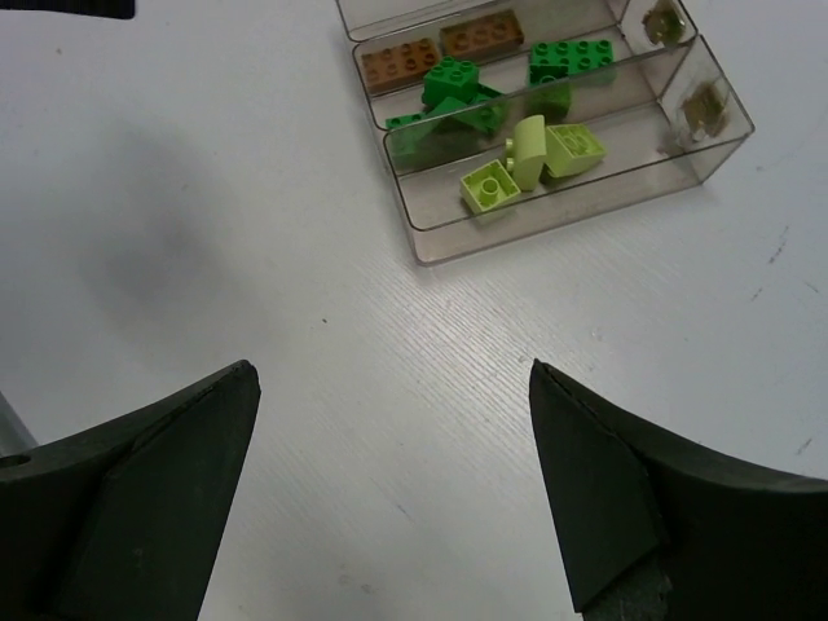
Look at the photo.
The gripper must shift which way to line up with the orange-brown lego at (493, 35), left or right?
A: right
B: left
A: right
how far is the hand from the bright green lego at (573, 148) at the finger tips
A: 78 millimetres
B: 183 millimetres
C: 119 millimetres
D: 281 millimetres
D: 281 millimetres
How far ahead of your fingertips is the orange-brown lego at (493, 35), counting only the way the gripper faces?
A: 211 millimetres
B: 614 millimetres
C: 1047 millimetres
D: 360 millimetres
D: 360 millimetres
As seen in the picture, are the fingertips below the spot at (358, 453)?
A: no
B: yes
A: no
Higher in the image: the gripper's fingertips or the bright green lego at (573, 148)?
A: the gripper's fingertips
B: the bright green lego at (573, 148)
B: the bright green lego at (573, 148)
